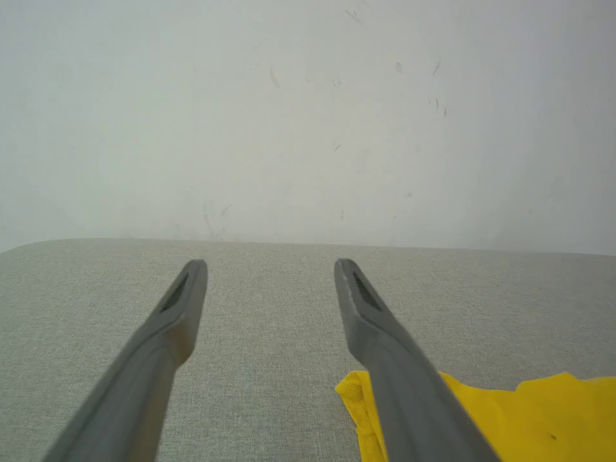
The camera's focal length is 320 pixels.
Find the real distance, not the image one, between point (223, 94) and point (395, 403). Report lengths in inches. Around 20.5 in.
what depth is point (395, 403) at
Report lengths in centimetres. Roughly 6.5 cm from the viewpoint.
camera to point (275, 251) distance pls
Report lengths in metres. I'd estimate 0.439 m.
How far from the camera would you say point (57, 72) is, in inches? Estimated at 17.4 in.
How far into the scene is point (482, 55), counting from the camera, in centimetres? Its depth is about 51.1 cm.
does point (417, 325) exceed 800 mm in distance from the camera no
